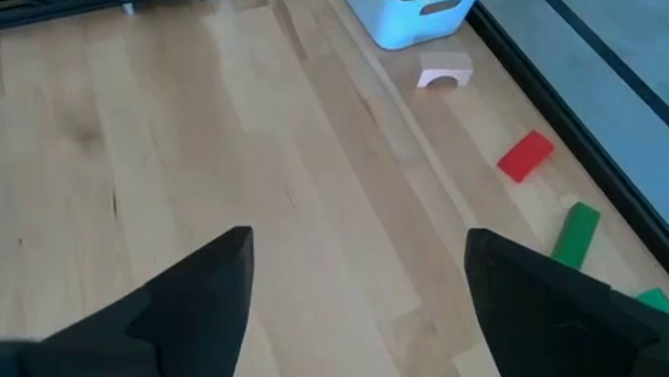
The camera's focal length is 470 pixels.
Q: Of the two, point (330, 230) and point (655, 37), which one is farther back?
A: point (655, 37)
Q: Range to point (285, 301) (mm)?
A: 418 mm
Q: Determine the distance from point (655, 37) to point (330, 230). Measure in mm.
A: 2066 mm
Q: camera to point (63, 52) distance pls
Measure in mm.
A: 534 mm
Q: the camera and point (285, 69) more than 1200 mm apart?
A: no
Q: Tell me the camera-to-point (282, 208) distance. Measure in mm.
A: 463 mm
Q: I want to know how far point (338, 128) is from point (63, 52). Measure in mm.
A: 342 mm
